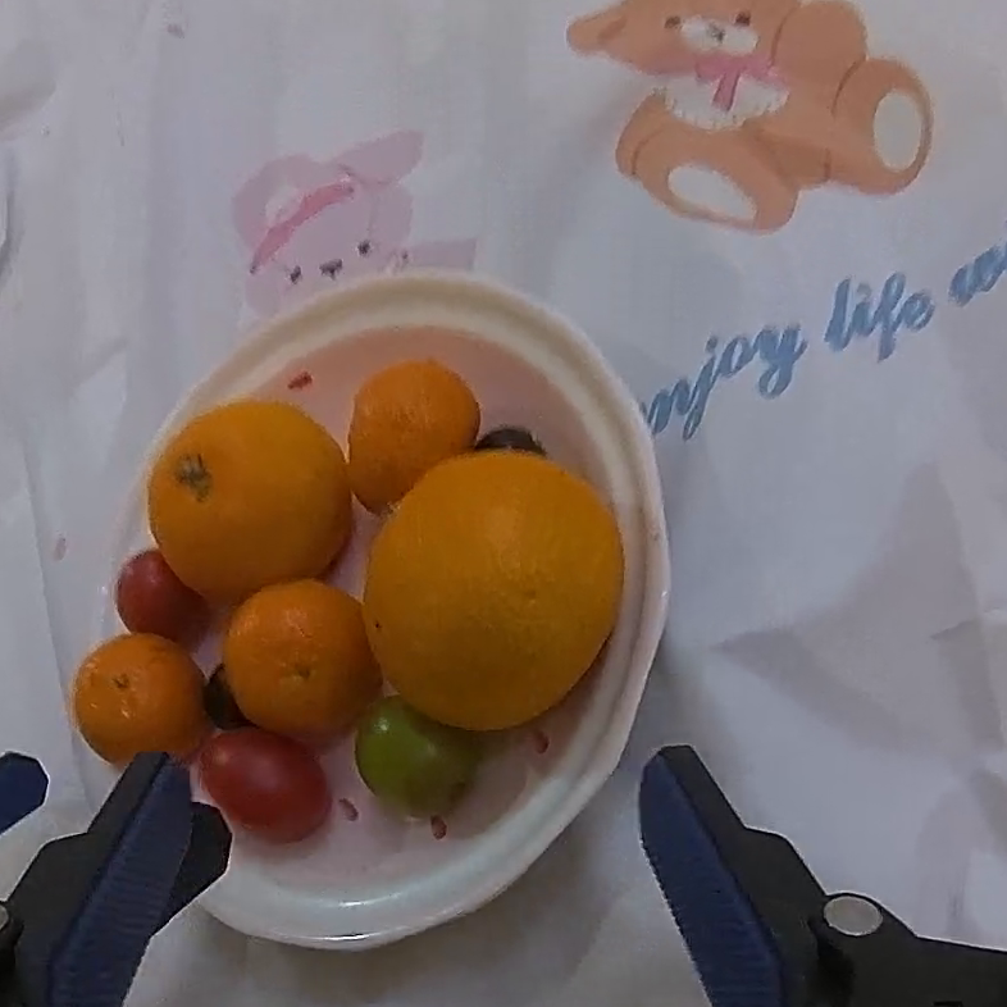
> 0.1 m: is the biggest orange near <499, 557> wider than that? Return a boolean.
false
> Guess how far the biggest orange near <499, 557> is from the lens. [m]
It's roughly 0.157 m from the lens.
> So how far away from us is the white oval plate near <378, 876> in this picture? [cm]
I'd estimate 19.3 cm.
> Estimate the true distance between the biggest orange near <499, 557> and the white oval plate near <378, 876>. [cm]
~9.3 cm
